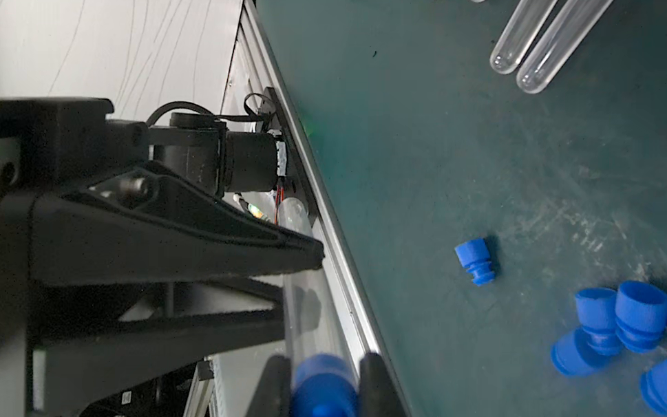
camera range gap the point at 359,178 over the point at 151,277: 24.3 cm
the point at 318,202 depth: 43.7 cm
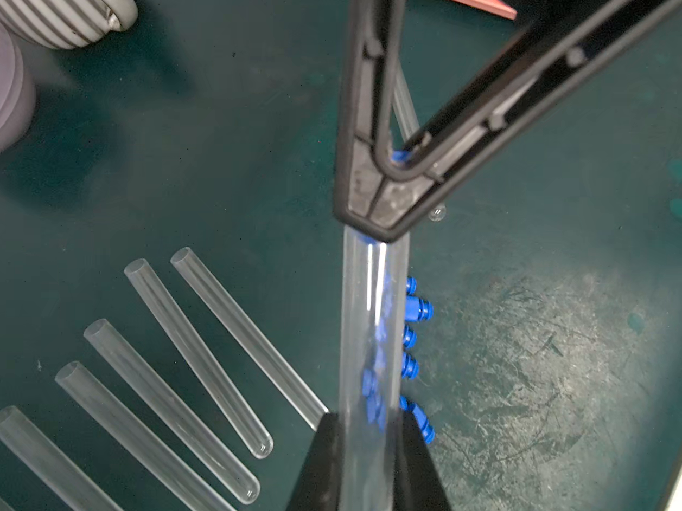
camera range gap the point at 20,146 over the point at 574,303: 5.4 cm
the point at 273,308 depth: 25.3 cm
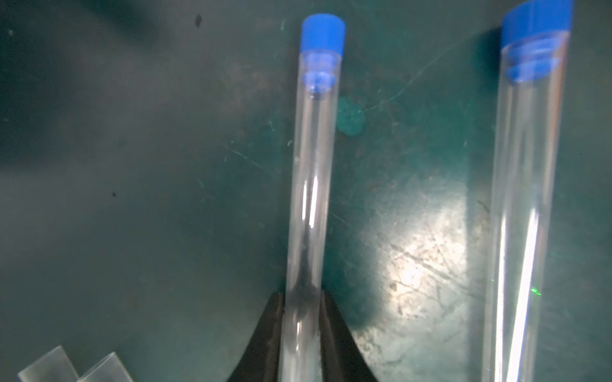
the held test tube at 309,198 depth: 8.3 cm
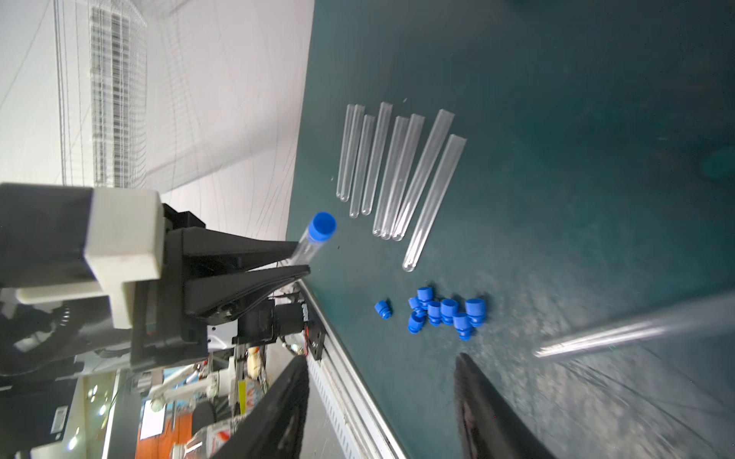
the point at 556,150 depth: 19.2 cm
